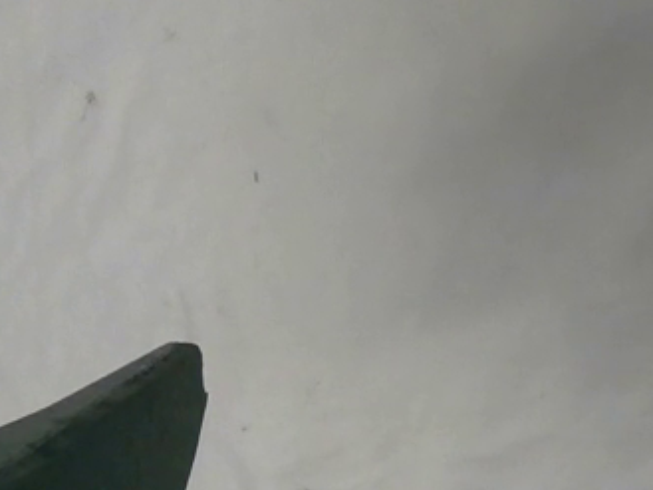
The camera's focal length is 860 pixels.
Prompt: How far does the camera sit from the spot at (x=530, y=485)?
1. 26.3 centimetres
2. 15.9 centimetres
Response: 1

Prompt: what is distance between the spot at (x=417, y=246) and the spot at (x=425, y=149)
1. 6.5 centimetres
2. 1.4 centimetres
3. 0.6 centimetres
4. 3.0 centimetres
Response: 4

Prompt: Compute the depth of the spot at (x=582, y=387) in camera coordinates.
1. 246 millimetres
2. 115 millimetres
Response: 1

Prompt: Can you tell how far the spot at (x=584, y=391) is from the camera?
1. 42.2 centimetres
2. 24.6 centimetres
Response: 2

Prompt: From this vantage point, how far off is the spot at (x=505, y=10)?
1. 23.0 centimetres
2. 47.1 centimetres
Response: 1

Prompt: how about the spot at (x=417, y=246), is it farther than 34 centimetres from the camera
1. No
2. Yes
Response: 1

